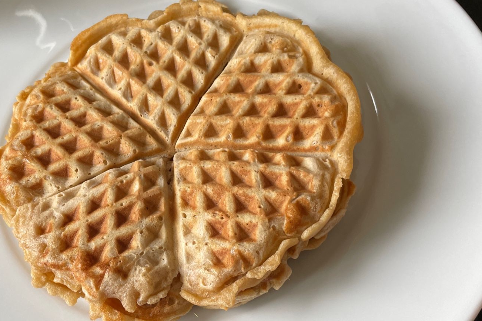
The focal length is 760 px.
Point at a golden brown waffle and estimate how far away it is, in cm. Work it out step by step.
Position in the image: (220, 162)
Edge pixels: (16, 233), (351, 82)
Size in pixels = √((351 - 16)² + (233 - 82)²) = 367 px
Physical size ≈ 16.8 cm
Depth = focal length · physical size / size in pixels = 760 · 16.8 / 367 = 34.8 cm
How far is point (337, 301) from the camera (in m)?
0.32
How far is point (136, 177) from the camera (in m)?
0.35
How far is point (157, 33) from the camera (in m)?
0.38
